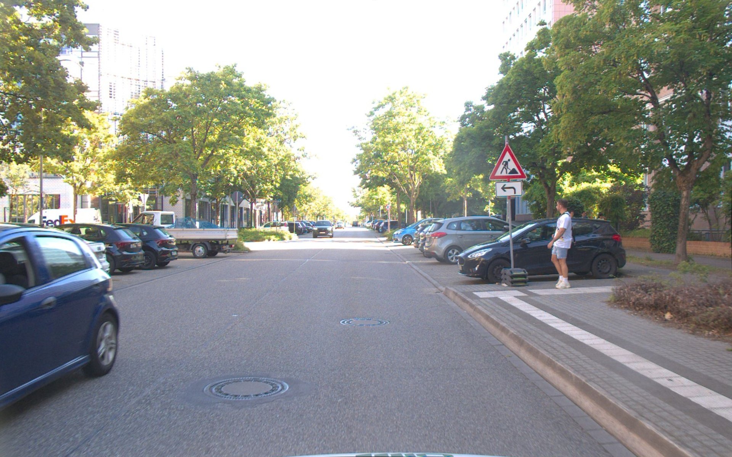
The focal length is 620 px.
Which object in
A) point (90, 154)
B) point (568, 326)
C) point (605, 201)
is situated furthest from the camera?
point (90, 154)

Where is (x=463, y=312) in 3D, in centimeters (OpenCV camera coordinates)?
(157, 145, 1064)

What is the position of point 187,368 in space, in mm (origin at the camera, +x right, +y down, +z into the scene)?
(-1915, 1424, 6393)

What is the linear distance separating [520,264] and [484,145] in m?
14.7

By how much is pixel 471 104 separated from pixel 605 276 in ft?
56.6

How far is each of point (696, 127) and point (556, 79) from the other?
12.4 ft

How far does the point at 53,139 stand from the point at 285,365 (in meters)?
17.1

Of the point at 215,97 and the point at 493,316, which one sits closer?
the point at 493,316

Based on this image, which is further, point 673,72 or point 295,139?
point 295,139

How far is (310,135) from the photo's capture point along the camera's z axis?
56848mm

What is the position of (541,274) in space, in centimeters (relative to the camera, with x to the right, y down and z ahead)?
(444, 124, 1611)

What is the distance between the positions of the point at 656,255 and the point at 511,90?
8448 millimetres

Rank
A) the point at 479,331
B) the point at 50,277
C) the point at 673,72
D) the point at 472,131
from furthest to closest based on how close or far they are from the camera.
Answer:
the point at 472,131
the point at 673,72
the point at 479,331
the point at 50,277

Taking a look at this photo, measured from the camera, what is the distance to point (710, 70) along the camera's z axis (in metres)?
16.3

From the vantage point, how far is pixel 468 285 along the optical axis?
43.8ft

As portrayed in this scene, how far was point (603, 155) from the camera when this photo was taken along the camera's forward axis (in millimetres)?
26244

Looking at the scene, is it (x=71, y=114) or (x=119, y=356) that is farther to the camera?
(x=71, y=114)

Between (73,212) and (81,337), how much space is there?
4704 centimetres

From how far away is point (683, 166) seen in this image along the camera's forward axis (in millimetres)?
17251

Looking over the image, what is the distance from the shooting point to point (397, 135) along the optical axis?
4704 centimetres

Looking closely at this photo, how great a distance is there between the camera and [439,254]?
21561mm

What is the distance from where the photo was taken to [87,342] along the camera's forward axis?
5688mm

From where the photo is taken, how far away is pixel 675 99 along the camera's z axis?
1657 cm
